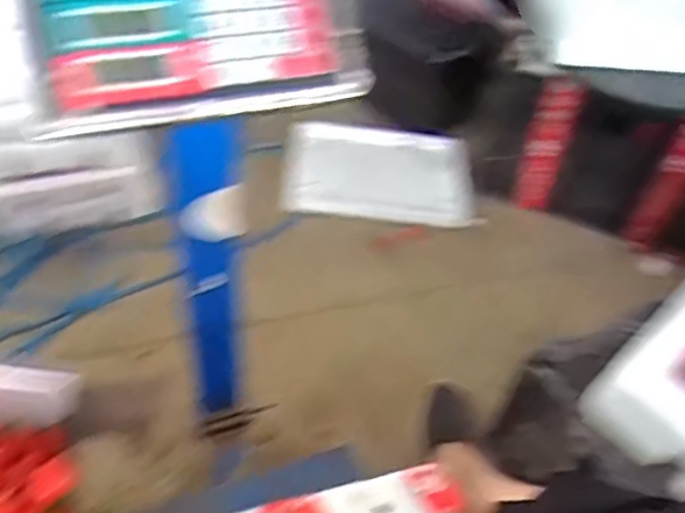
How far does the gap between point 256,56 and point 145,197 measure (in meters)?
0.615

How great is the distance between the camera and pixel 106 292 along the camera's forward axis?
1.119 meters

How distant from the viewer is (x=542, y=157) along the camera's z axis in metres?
1.208

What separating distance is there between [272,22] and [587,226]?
0.964 m

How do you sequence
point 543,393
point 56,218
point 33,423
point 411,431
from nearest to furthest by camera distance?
point 33,423 < point 543,393 < point 411,431 < point 56,218

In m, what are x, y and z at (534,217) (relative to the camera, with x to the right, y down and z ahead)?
(0.372, -0.076, 1.275)

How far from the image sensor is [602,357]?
85.7 centimetres

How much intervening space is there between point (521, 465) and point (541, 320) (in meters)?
0.483

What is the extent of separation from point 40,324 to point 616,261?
104.6 cm

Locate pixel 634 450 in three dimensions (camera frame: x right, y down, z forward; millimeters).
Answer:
(208, 138, 467)

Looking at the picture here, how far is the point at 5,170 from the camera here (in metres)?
1.034

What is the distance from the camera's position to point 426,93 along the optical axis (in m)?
1.189

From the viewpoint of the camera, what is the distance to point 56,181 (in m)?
1.051

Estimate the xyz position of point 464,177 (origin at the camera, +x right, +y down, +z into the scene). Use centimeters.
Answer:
(23.3, -15.1, 125.6)

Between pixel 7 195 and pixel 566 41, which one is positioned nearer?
pixel 7 195

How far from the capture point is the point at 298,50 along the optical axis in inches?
19.44

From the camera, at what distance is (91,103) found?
44.7cm

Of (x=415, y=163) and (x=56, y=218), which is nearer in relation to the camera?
(x=56, y=218)

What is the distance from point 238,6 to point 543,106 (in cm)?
83.1

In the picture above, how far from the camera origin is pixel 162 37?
0.471m

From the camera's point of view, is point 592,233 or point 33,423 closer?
point 33,423

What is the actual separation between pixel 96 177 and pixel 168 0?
0.626 meters

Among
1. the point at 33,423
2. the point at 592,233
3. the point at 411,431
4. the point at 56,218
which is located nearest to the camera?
the point at 33,423
